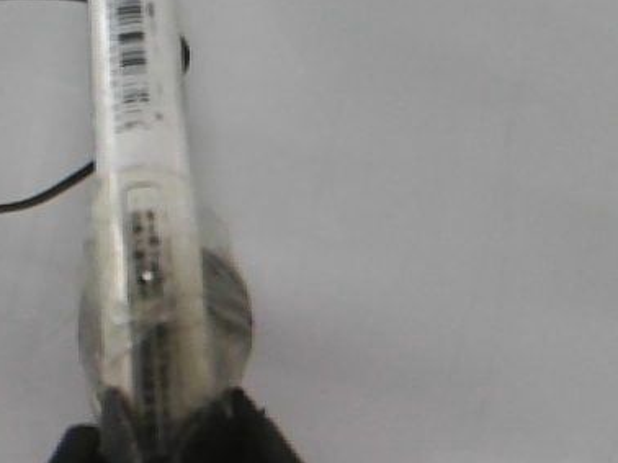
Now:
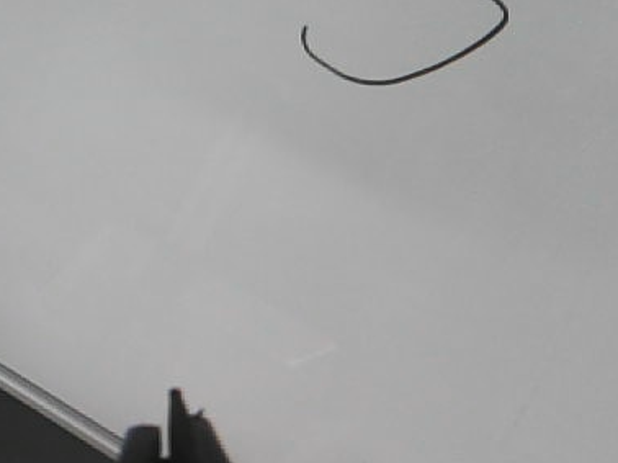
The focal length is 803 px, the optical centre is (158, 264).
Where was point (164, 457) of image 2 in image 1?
on the gripper
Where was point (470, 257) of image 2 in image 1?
hidden
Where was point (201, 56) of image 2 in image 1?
out of view
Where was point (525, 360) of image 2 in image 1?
out of view
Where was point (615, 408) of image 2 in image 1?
out of view
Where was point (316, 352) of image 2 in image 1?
out of view
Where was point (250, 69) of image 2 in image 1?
out of view
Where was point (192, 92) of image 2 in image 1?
out of view
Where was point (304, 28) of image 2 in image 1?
out of view
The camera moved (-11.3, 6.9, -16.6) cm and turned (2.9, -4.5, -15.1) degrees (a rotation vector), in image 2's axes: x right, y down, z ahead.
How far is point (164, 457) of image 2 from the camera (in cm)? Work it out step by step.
In image 1: it moves with the camera, so can't triangulate
Estimated depth ≈ 10.2 cm
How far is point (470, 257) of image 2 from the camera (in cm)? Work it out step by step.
In image 1: hidden, so can't triangulate
Estimated depth ≈ 36.7 cm
